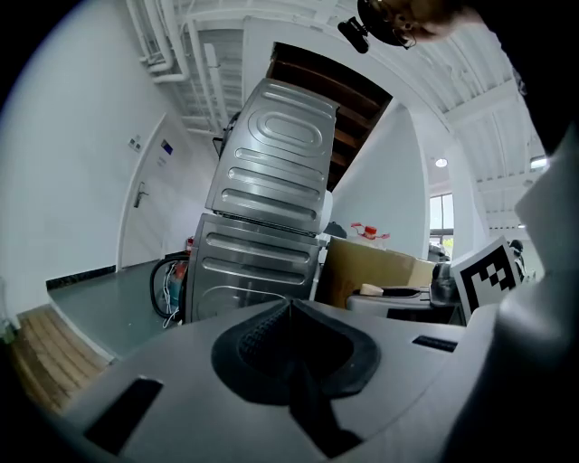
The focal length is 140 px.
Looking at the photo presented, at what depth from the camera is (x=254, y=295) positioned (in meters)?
0.506

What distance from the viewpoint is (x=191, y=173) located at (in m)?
2.270

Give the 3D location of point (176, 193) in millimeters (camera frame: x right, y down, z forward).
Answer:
(-2051, -690, 2010)

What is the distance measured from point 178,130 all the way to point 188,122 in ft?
0.736

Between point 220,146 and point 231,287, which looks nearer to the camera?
point 231,287

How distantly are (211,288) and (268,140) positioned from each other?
0.653 m

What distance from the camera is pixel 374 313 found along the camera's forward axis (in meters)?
0.121

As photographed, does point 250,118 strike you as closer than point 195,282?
No

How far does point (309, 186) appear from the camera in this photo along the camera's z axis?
0.569 meters

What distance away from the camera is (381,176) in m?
1.220

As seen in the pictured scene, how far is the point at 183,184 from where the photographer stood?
2114mm

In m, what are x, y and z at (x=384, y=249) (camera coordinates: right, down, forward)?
(0.494, 0.090, 0.628)

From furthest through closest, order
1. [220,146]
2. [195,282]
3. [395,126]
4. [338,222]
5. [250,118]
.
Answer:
[220,146] → [338,222] → [395,126] → [250,118] → [195,282]

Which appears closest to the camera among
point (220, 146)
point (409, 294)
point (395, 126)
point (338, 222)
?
point (409, 294)

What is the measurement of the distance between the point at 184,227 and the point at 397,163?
3602 millimetres

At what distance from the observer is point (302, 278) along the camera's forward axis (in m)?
0.558

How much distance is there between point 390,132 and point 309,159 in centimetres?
137.7

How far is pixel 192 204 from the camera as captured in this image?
258.4cm

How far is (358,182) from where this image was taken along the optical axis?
1590 millimetres

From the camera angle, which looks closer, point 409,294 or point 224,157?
point 409,294

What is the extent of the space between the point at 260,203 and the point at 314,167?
11.53 inches

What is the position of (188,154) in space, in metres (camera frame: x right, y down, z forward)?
(-1.894, -1.455, 1.998)

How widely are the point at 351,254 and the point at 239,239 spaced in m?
0.534
